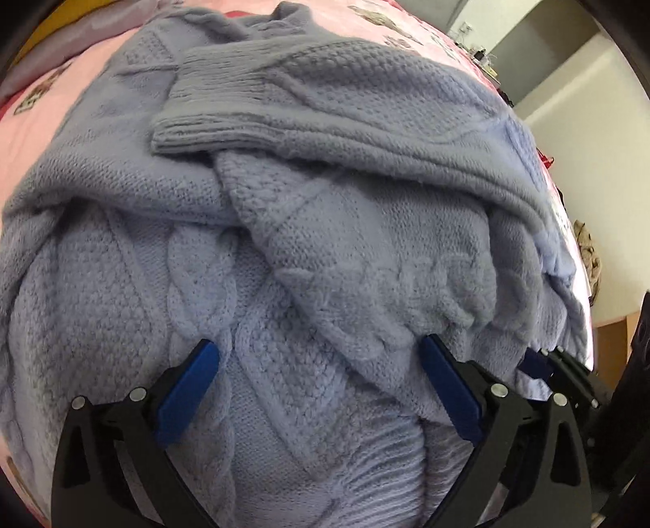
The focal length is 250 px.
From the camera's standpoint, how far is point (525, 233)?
0.104 m

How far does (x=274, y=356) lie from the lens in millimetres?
88

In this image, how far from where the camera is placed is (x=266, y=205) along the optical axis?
0.292ft

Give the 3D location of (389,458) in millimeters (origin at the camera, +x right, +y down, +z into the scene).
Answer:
(30, 83, 86)

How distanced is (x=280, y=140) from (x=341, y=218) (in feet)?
0.134

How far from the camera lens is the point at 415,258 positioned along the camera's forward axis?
4.10 inches

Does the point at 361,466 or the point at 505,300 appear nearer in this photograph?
the point at 361,466

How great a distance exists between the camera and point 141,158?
7.9cm

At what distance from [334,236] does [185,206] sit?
0.196 ft

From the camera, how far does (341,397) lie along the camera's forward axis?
0.090 m

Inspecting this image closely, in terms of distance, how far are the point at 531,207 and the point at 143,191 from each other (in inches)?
7.31

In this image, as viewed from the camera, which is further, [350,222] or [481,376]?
[350,222]

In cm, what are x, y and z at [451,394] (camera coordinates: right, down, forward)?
(4.8, 4.5, 7.5)

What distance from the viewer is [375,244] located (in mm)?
101

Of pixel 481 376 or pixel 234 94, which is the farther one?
pixel 234 94

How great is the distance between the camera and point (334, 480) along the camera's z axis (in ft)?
0.248

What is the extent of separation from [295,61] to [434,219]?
0.341ft

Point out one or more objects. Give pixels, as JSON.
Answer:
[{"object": "bunched lavender-blue cable-knit sweater", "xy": [325, 227]}]
